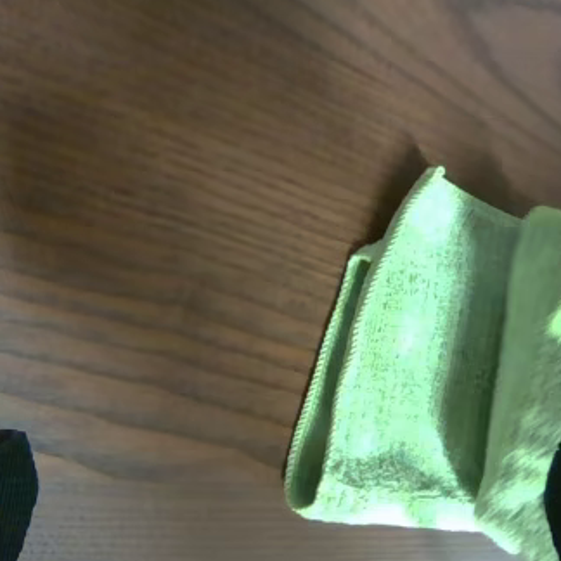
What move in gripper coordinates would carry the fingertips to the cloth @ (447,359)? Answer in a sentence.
Go 8.4 cm to the right, 10.1 cm down and 16.8 cm forward.

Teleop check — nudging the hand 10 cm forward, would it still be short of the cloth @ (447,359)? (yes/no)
yes

